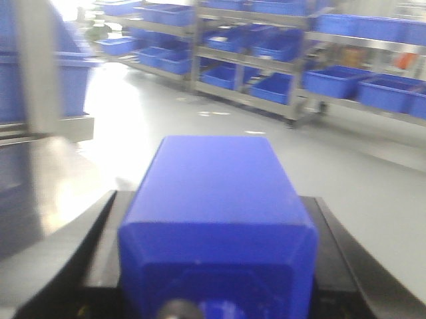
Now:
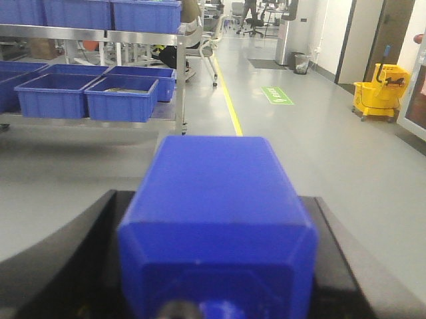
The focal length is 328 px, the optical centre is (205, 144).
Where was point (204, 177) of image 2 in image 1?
moved
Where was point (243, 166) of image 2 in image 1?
moved
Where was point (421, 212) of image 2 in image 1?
out of view
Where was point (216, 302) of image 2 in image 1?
moved
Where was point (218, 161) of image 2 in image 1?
moved
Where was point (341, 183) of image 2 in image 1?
[367, 174]
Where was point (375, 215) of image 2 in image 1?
[403, 203]
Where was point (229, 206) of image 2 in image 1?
moved
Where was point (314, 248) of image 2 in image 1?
on the gripper
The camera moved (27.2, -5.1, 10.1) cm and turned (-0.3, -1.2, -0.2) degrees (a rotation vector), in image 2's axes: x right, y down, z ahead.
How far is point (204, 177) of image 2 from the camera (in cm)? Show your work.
Match in image 1: it moved, so can't triangulate
Depth by eye ~ 9.1 cm
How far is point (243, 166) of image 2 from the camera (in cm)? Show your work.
Match in image 1: it moved, so can't triangulate
Depth by eye ~ 9.8 cm
